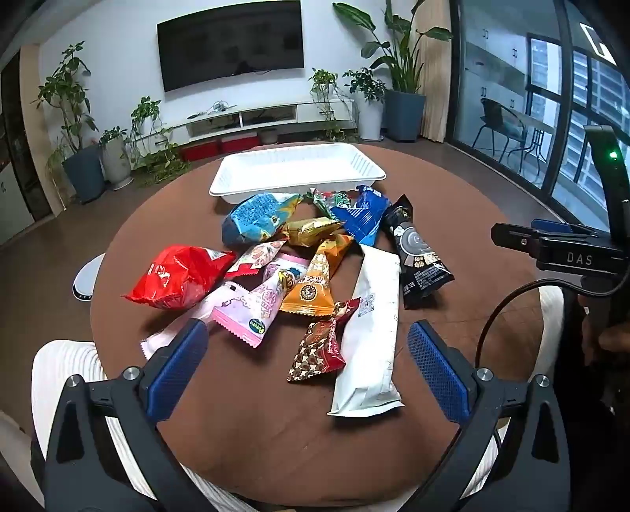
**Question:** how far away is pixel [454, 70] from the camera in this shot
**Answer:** 238.3 cm

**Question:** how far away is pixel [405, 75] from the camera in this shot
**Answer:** 228.9 cm

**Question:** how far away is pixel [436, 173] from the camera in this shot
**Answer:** 51.8 cm

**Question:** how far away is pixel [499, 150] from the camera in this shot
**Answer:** 238.2 cm

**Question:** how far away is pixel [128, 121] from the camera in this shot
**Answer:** 154.8 cm

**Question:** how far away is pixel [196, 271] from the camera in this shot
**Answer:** 22.9 cm

